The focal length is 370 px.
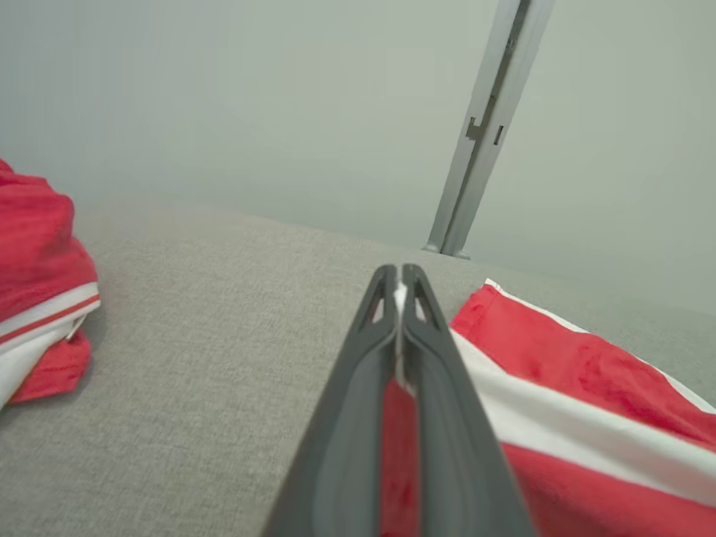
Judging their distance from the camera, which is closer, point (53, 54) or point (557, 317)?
point (557, 317)

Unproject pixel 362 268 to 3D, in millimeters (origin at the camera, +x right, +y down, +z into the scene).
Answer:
(5, 0, 376)

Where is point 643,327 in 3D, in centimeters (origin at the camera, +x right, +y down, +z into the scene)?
(31.4, 6.6, 37.4)

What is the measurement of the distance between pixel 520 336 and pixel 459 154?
44.6 cm

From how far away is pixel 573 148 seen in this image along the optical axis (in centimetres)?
62.4

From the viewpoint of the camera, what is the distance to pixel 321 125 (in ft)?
2.128

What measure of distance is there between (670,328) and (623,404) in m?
0.206

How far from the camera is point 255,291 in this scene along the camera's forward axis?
0.316m

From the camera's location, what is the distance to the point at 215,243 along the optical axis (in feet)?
1.225

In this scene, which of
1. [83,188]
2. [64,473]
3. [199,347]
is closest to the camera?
[64,473]

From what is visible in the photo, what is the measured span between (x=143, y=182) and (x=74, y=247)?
55.5 cm

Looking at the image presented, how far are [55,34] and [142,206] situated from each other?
0.448 m

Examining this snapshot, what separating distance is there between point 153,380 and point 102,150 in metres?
0.653

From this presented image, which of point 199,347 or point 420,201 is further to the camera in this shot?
point 420,201

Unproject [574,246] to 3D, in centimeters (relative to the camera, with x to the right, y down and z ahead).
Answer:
(44.9, -4.5, 71.8)

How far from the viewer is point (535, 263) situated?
74.7cm

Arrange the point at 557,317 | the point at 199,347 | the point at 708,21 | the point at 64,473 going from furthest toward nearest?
the point at 708,21 → the point at 557,317 → the point at 199,347 → the point at 64,473

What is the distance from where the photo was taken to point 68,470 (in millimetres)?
185

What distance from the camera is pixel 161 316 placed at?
0.276m

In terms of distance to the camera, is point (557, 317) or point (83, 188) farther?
point (83, 188)

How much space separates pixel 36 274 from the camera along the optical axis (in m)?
0.204

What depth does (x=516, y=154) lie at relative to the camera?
641 millimetres

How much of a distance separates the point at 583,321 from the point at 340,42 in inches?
21.43
